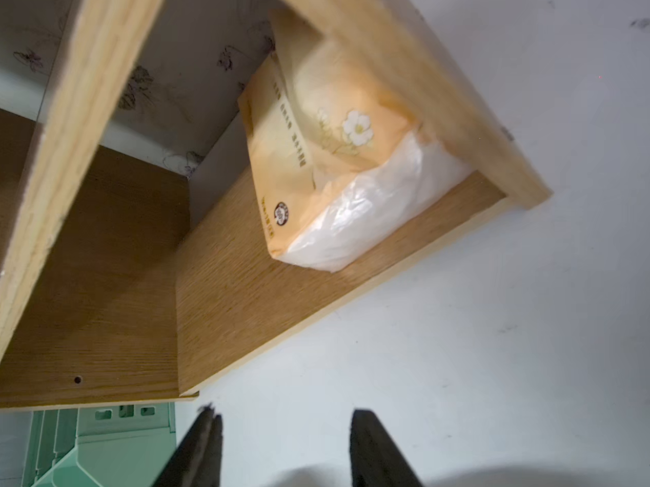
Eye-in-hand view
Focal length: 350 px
What's the approach-axis offset to the pale yellow tissue pack from the fingertips? Tell me briefly. The pale yellow tissue pack: 8.3cm.
Gripper pointing at the pale yellow tissue pack with under 2cm of offset from its axis? True or false? False.
